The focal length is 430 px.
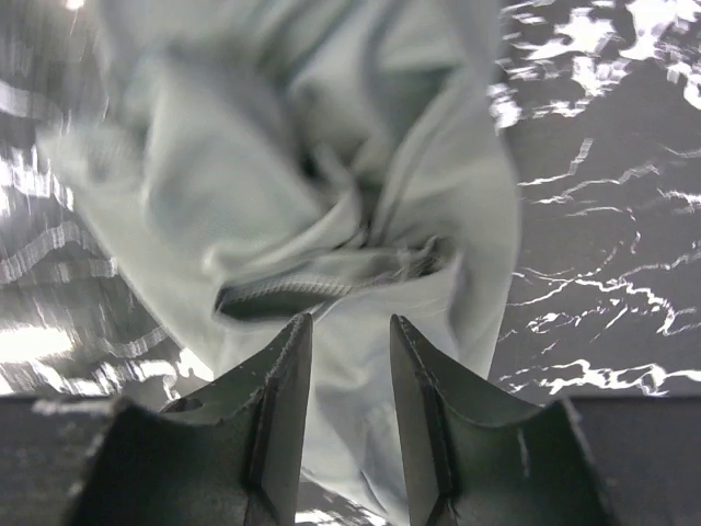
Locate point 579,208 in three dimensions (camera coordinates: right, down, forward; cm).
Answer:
(13.4, -3.5, 25.3)

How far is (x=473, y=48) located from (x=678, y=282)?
209 mm

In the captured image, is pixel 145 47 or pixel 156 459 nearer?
pixel 156 459

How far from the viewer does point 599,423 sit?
0.032 metres

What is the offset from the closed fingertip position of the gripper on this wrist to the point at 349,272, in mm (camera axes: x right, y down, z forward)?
(-1, -17, 53)

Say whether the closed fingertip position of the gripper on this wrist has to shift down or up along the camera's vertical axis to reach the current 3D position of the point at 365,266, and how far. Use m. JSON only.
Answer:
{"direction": "up", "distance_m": 0.020}

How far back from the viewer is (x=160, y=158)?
0.512 ft

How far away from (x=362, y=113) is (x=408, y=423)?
0.134 m

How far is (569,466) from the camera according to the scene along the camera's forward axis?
0.034 meters

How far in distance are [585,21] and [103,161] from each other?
9.60 inches

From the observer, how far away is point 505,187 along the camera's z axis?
0.214m

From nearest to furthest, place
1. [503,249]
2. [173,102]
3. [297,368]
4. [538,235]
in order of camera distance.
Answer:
[297,368] → [173,102] → [503,249] → [538,235]

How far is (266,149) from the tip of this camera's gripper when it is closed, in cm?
7.5

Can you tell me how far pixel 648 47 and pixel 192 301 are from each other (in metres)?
0.287

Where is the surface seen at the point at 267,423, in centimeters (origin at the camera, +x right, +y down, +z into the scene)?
(-1.5, 2.8, 7.6)

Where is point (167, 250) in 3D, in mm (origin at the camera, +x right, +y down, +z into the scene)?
(-113, -10, 256)

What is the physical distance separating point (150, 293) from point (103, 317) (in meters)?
0.050

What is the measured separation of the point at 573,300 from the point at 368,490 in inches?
7.14

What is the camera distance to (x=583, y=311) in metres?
0.280

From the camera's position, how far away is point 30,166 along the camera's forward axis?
0.238 meters

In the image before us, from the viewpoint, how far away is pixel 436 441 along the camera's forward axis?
0.233 feet

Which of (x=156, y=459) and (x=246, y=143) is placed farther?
(x=246, y=143)

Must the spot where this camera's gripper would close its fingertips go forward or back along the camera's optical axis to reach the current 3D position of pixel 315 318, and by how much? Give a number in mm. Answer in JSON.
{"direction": "forward", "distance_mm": 58}

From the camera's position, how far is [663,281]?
0.272 meters

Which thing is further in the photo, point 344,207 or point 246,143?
point 344,207

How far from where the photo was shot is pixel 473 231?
0.227 meters

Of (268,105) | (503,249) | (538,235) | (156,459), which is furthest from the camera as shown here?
(538,235)
